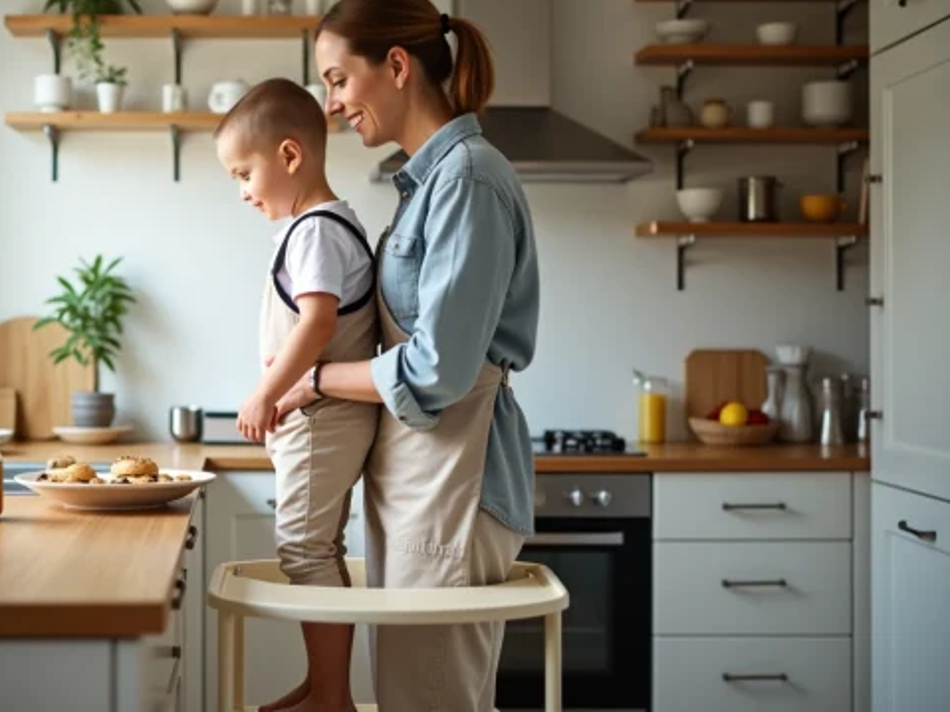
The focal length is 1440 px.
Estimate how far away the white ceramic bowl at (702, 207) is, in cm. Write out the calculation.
Endpoints: (675, 196), (723, 196)
Physical span ≈ 13.4 cm
Apparent span = 723 − 675 = 48 px
Distance from the camera = focal length × physical span ÷ apparent span = 1440 × 13.4 ÷ 48 = 402.0 cm
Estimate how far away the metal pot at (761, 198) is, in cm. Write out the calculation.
Endpoints: (758, 175), (758, 222)
Physical span ≈ 13.4 cm
Apparent span = 222 − 175 = 47 px
Distance from the camera = focal length × physical span ÷ apparent span = 1440 × 13.4 ÷ 47 = 410.6 cm
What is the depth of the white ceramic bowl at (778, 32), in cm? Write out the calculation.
Endpoints: (756, 33), (796, 33)
Physical span ≈ 11.4 cm
Apparent span = 796 − 756 = 40 px
Distance from the camera = focal length × physical span ÷ apparent span = 1440 × 11.4 ÷ 40 = 410.4 cm
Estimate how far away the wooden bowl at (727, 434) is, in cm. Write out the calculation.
Endpoints: (689, 429), (776, 434)
Physical span ≈ 23.8 cm
Apparent span = √((776 − 689)² + (434 − 429)²) = 87 px
Distance from the camera = focal length × physical span ÷ apparent span = 1440 × 23.8 ÷ 87 = 393.9 cm
